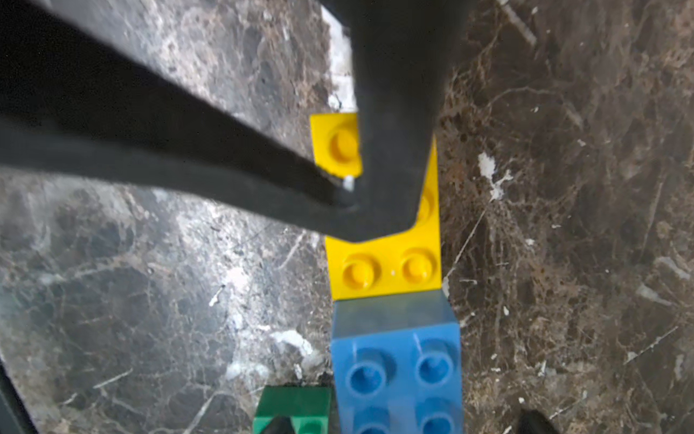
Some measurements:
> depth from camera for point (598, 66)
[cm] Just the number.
14.0
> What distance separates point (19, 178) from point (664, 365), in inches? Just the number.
12.2
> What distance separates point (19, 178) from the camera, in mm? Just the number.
160
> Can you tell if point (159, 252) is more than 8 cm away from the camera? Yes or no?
yes
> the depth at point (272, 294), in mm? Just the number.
167
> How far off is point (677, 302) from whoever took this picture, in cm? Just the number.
16.3
